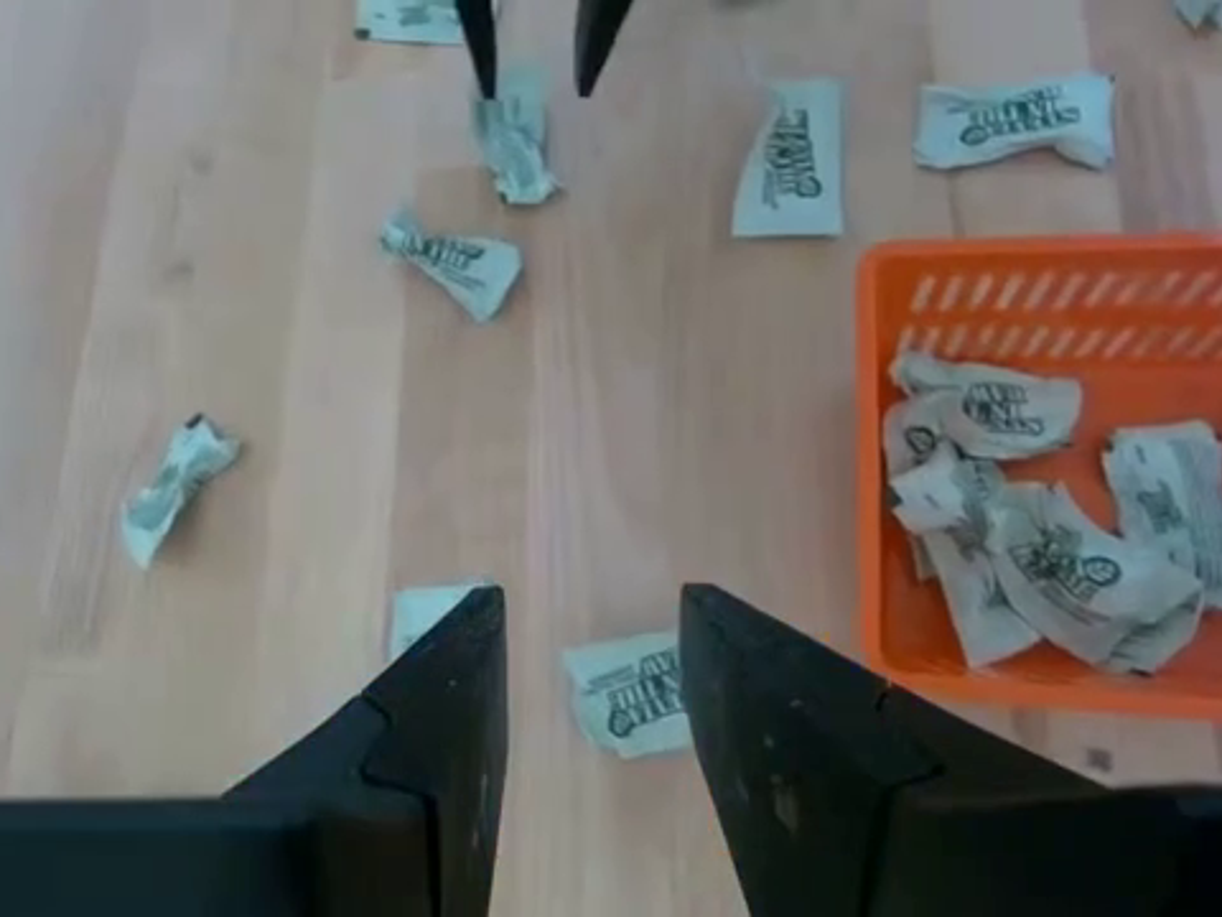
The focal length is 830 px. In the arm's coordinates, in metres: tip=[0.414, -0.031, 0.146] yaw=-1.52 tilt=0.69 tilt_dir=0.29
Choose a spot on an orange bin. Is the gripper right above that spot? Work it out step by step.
Orange bin: at (1169, 317)
Where the gripper would land: (644, 682)
Offset right in the picture: about 0.146 m
Offset up in the picture: about 0.091 m
Picture right, in the arm's axes = (cos(yaw), sin(yaw)) = (cos(-1.52), sin(-1.52)) = (0.051, -0.999)
Picture up, in the arm's axes = (-sin(yaw), cos(yaw)) = (0.999, 0.051)
Move = offset right * picture right + offset up * picture up = 0.146 * (0.051, -0.999) + 0.091 * (0.999, 0.051) = (0.098, -0.141) m
New position = tip + move = (0.414, -0.031) + (0.098, -0.141) = (0.512, -0.172) m
Distance to move = sqrt(0.098^2 + (-0.141)^2) = 0.172 m
Lined up (within 0.02 m)? 0.172 >= 0.02, so no
